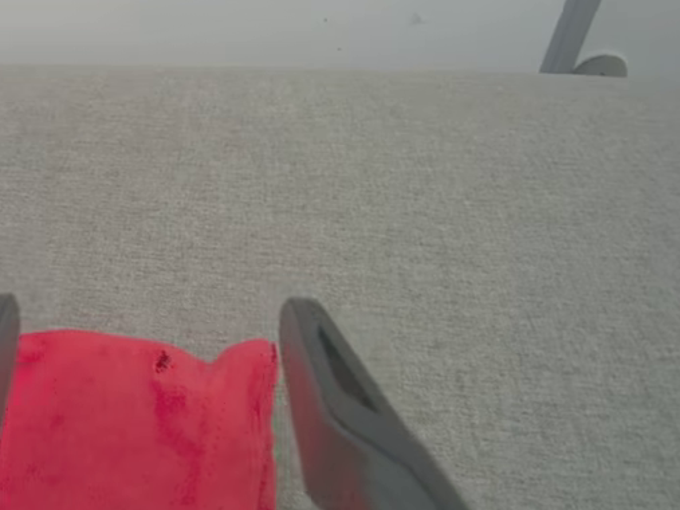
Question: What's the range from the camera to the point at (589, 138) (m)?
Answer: approx. 0.340 metres

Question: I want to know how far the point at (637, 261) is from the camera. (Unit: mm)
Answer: approx. 278 millimetres

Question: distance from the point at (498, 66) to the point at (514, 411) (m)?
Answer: approx. 0.395 metres

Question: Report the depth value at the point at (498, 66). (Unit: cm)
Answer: approx. 56.0 centimetres

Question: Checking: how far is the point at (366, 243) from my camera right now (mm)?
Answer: approx. 258 millimetres

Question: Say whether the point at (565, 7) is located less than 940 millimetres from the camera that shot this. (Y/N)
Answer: Y

